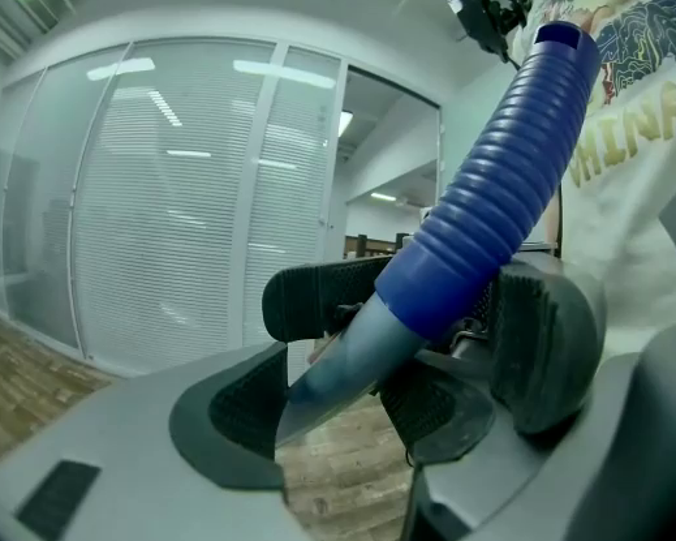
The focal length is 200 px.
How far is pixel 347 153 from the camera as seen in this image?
467.2 centimetres

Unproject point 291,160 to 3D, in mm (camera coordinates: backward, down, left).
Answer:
(-1036, -648, 279)

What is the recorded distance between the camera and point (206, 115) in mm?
815

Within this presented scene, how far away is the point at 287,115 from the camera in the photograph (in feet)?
3.172

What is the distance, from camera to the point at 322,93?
0.995 meters

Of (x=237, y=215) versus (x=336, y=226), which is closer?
(x=237, y=215)

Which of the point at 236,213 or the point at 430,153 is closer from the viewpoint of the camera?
the point at 236,213

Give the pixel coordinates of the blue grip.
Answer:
(498, 194)

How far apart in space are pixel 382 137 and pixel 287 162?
10.011ft

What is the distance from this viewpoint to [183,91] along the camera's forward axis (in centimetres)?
71.9

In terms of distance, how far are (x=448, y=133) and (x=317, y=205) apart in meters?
1.269

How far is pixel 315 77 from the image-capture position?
956 millimetres

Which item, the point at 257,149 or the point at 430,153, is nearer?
the point at 257,149

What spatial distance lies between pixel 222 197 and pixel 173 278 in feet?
1.821

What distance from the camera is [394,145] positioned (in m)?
2.832

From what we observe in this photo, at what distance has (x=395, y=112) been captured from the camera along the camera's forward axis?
106.08 inches

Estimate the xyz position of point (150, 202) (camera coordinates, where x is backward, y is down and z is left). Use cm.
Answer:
(-82.0, -36.1, 108.2)

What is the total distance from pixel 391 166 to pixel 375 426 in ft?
10.972
